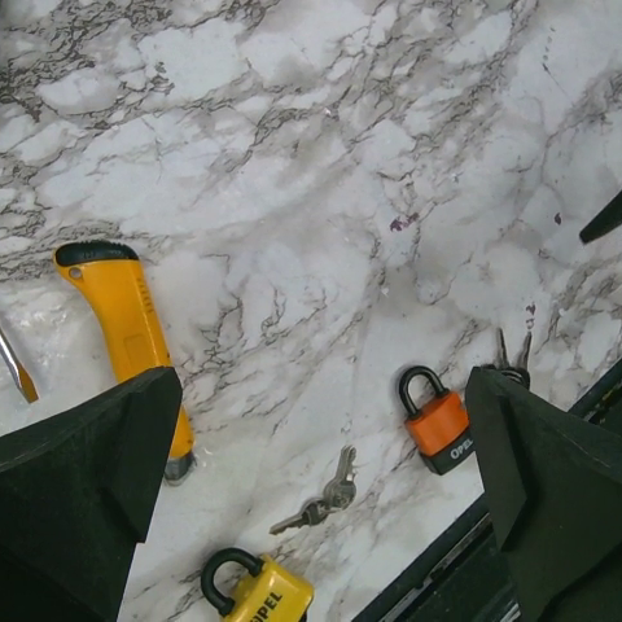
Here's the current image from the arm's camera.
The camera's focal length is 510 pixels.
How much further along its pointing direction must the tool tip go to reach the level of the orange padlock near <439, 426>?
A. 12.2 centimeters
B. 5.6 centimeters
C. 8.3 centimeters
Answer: C
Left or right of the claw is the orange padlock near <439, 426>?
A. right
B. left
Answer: A
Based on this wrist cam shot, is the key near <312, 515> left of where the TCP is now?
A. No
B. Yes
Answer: B
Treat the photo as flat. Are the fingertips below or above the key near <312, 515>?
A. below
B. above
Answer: B
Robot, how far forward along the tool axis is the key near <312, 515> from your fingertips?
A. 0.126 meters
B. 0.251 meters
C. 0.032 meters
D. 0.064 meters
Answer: C
